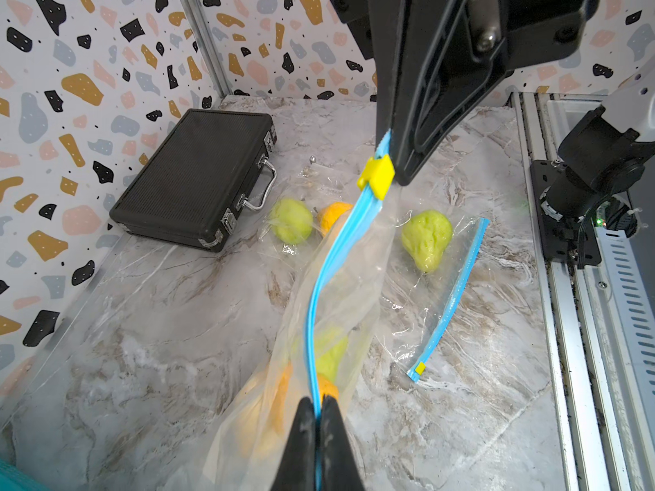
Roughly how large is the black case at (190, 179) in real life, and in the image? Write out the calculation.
Physical size ≈ 28.9 cm
Opposite edges: (162, 239), (223, 111)
Apparent size = √((223 - 162)² + (239 - 111)²) = 142 px
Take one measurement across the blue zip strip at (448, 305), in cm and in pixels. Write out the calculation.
Physical size ≈ 26.6 cm
Opposite edges: (413, 380), (488, 220)
Apparent size = √((488 - 413)² + (380 - 220)²) = 177 px
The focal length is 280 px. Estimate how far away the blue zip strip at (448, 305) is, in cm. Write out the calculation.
Depth = focal length × physical size / apparent size = 280 × 26.6 / 177 = 42.1 cm
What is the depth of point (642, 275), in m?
0.40
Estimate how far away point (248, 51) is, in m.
0.69
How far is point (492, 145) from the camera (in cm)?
54.7
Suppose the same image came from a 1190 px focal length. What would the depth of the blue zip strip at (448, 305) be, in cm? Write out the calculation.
Depth = focal length × physical size / apparent size = 1190 × 26.6 / 177 = 178.8 cm
